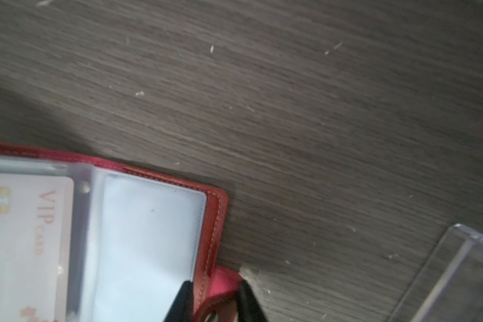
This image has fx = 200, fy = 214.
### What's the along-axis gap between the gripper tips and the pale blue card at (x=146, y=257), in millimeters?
17 mm.

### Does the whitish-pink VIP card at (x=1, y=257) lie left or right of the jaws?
Left.

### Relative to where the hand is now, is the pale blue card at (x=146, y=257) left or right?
Left.

